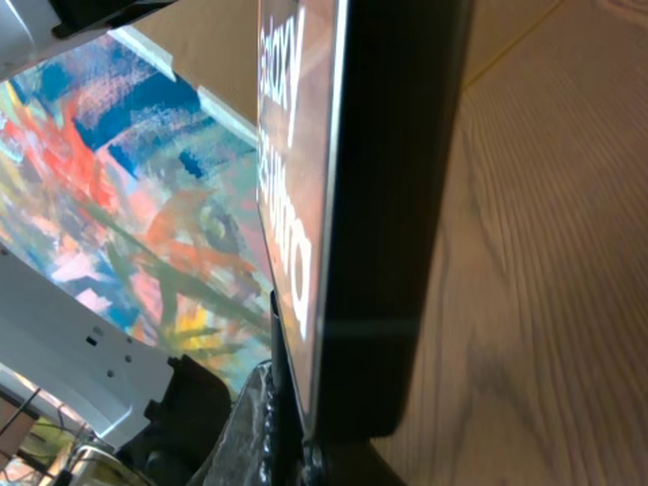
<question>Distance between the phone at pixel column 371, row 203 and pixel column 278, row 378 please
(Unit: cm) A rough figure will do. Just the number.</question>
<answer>5</answer>
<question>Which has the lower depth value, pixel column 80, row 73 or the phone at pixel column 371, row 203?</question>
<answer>phone at pixel column 371, row 203</answer>
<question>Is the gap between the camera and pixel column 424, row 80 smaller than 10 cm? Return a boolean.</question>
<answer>true</answer>
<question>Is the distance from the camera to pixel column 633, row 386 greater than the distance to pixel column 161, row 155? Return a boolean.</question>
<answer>false</answer>
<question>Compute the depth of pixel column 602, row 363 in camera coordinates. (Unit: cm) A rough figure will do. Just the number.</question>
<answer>26</answer>
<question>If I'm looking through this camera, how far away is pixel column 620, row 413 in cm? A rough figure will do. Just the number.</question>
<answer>24</answer>
